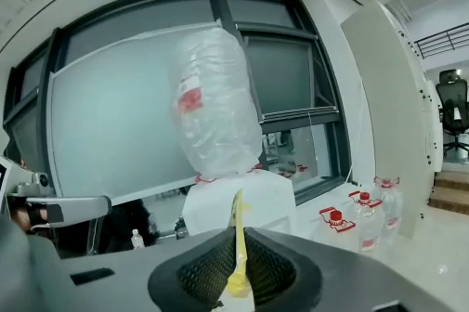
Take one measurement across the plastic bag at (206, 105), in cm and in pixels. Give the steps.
Real size ~ 23.5 cm
Opposite edges: (172, 113), (250, 95)
Size in the image = sqrt((250 - 172)**2 + (113 - 95)**2) = 80 px
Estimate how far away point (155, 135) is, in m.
0.92
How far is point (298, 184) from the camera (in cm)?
161.4
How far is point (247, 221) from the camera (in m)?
0.36
